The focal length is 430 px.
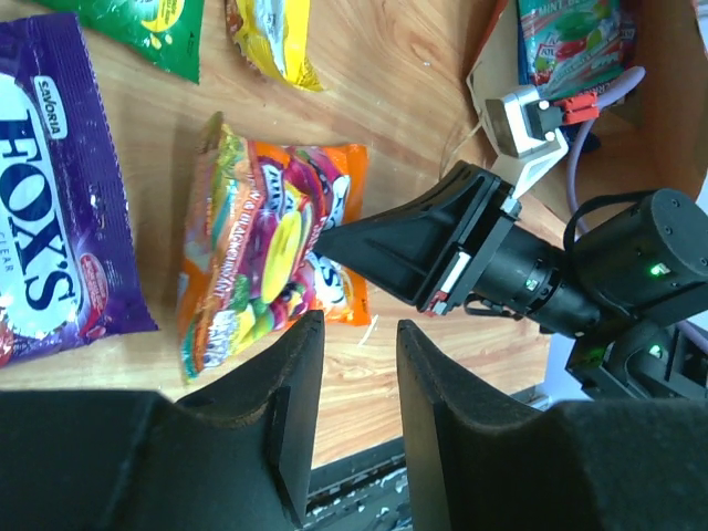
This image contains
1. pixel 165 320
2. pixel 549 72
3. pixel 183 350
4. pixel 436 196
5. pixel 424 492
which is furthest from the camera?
pixel 549 72

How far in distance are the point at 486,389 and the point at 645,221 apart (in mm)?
209

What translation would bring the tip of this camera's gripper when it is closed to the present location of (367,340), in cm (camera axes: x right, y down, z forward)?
(0.7, 4.3, 22.4)

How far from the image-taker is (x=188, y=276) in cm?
21.2

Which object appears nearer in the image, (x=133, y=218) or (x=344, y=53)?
(x=133, y=218)

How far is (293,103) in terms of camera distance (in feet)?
0.912

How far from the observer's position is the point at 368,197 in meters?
0.348

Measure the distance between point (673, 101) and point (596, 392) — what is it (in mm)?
389

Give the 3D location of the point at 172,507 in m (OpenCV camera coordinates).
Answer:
(-0.018, 0.023, 0.041)

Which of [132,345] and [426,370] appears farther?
[132,345]

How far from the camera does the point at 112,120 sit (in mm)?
200

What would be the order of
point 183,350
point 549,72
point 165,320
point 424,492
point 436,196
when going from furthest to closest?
point 549,72
point 436,196
point 165,320
point 183,350
point 424,492

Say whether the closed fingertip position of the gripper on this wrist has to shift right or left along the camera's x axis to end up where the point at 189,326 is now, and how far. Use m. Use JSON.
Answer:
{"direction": "left", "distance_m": 0.083}

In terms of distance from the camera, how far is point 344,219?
312 mm

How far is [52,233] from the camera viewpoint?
170 millimetres

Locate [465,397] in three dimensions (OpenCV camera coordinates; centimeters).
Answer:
(1.9, 2.3, 7.9)

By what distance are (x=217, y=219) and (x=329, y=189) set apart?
0.308 feet

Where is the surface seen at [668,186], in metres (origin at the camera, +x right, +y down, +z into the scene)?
(0.377, -0.102, 0.522)

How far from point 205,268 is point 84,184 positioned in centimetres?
6.0

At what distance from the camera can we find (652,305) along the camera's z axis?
10.29 inches

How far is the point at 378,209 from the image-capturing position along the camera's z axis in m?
0.360

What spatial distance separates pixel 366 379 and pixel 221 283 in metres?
0.209

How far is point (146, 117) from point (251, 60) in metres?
0.060

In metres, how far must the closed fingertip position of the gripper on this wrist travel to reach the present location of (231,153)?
0.109

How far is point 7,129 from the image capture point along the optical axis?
152 millimetres

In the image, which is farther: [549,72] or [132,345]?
[549,72]

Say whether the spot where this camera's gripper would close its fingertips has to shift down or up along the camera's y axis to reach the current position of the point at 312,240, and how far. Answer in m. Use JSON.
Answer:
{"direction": "up", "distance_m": 0.036}
